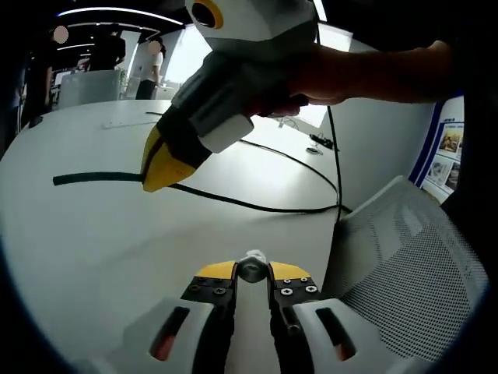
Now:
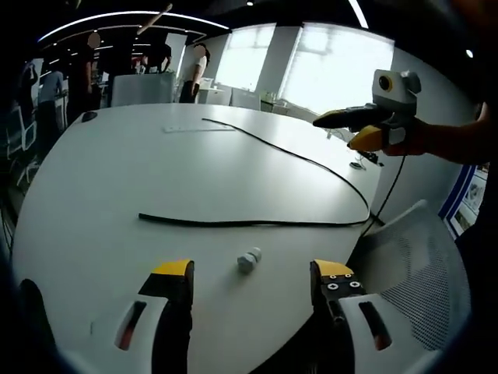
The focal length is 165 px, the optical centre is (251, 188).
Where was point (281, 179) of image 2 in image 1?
[234, 167]
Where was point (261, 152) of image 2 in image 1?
hidden
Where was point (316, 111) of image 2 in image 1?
hidden
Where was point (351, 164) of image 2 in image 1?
[307, 150]
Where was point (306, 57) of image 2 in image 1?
hidden
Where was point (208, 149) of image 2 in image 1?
hidden
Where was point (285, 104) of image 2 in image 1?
hidden
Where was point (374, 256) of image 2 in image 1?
[357, 242]
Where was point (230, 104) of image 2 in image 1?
hidden
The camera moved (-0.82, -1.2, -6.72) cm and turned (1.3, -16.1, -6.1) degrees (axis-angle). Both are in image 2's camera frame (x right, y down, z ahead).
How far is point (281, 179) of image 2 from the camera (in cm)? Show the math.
Same point in image 1: (234, 167)
Lens distortion: small
Corrected for the turn = (234, 167) rotated by (-1.3, 16.1, 6.1) degrees = (283, 171)
Parallax in y = 171 − 179 = -8 px, too small to triangulate
Estimated depth ≈ 40.2 cm
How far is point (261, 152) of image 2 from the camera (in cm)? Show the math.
Same point in image 1: hidden, so can't triangulate
Estimated depth ≈ 51.7 cm
